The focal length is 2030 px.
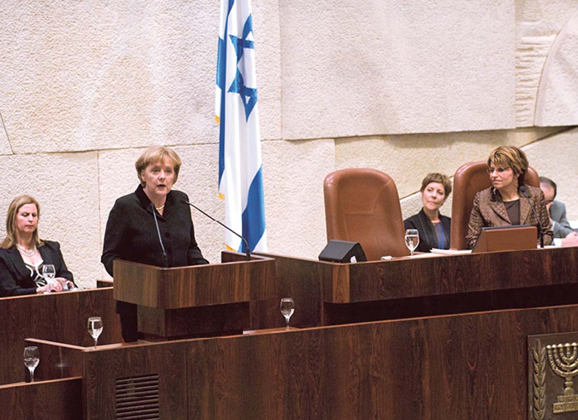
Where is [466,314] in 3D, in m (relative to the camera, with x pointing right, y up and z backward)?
(0.72, -0.43, -8.30)

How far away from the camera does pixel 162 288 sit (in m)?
7.25

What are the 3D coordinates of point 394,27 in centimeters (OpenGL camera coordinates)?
(74, 127, -1424)

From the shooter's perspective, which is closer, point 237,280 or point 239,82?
point 237,280

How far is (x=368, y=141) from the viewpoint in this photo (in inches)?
561

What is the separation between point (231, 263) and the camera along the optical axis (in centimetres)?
752

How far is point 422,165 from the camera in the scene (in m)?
14.7

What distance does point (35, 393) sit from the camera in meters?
7.08

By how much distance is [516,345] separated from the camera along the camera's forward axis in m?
8.42

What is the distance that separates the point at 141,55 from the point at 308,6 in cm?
151

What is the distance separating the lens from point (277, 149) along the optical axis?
13.6 meters

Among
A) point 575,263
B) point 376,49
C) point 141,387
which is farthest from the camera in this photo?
point 376,49

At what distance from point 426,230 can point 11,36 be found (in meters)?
2.94

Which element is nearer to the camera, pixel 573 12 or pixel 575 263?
pixel 575 263

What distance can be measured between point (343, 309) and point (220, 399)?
1.02 m

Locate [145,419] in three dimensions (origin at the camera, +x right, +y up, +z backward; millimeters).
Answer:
(-511, -745, -7238)

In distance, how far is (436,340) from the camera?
8.20 meters

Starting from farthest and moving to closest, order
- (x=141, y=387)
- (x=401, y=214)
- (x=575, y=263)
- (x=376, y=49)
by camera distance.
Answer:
(x=376, y=49) > (x=401, y=214) > (x=575, y=263) > (x=141, y=387)

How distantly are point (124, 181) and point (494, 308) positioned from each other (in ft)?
14.3

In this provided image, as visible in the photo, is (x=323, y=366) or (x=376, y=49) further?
(x=376, y=49)

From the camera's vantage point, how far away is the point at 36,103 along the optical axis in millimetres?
12056

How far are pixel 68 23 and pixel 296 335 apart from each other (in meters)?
4.91

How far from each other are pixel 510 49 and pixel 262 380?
7.85 meters
